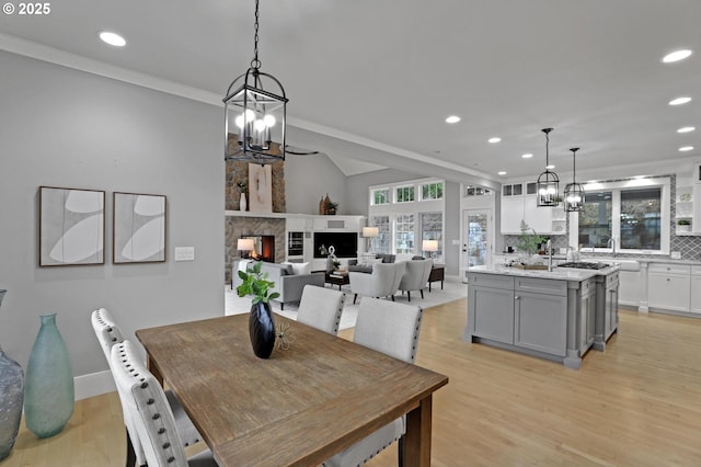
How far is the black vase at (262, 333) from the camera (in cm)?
162.0
